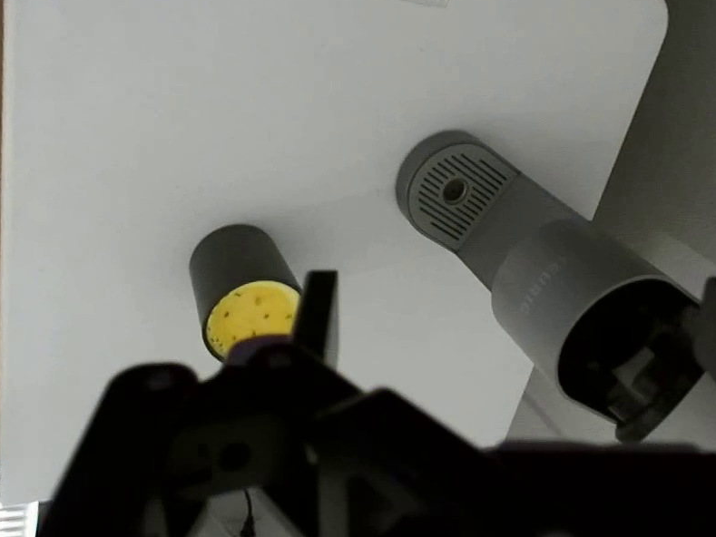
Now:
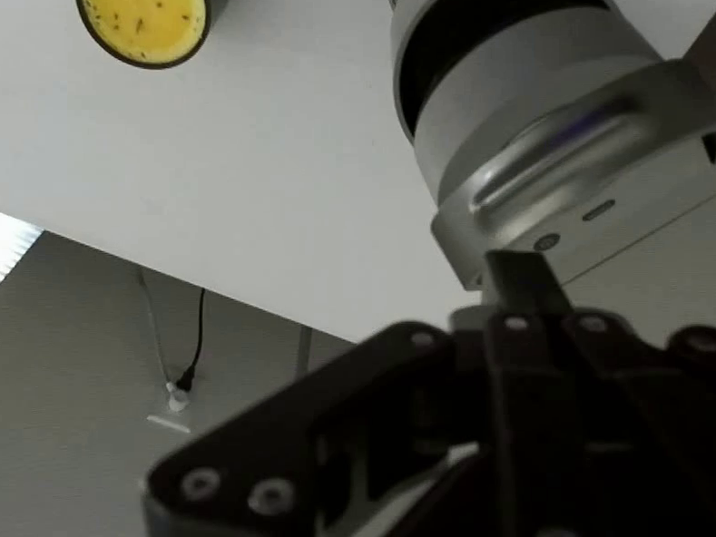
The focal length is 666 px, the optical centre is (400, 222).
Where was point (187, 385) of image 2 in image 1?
[250, 532]
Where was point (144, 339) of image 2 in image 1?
hidden
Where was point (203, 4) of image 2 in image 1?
[299, 301]
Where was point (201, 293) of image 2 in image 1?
hidden
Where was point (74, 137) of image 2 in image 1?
hidden
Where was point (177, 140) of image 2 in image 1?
hidden
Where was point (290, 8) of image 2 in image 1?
[325, 250]
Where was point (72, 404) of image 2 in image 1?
out of view
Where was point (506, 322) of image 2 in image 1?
on the gripper
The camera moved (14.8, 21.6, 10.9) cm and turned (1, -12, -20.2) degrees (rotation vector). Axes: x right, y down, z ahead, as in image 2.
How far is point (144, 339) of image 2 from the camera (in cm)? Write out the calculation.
Match in image 1: hidden, so can't triangulate
Estimated depth ≈ 109.9 cm
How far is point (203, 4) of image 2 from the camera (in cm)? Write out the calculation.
Match in image 1: (299, 301)
Lens distortion: small
Without the rotation = (299, 301) rotated by (-1, 12, 20.2) degrees = (414, 296)
Disparity in y = 296 - 4 = 292 px
Pixels from centre = 296 - 222 = 74 px
Depth = (focal length × move down - pixels from centre × move ahead) / disparity = (666 × 21.6 - 74 × 10.9) / 292 = (14385.6 - 806.6) / 292 = 13579 / 292 = 46.5 cm
